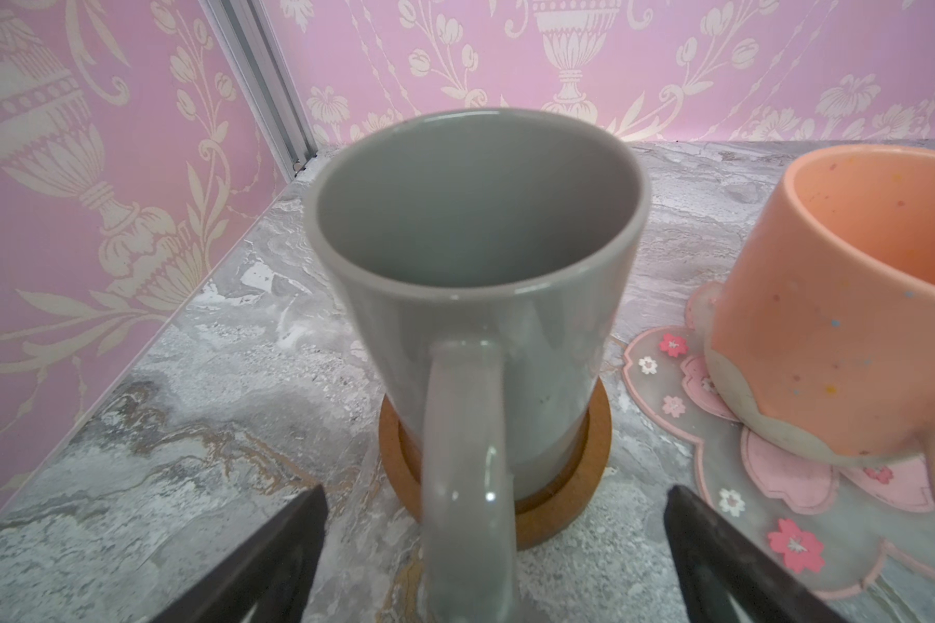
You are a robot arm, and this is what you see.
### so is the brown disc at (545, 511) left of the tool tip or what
no

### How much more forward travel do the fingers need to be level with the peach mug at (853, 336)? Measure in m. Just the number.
0.029

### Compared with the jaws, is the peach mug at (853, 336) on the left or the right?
right

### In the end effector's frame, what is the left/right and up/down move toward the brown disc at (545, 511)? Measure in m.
0.020 right / 0.041 down

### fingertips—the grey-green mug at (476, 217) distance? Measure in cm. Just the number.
8.8

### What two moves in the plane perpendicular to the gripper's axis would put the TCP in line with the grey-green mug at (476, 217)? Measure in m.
0.007 left / 0.057 up

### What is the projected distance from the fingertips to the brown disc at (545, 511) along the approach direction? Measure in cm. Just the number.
2.6

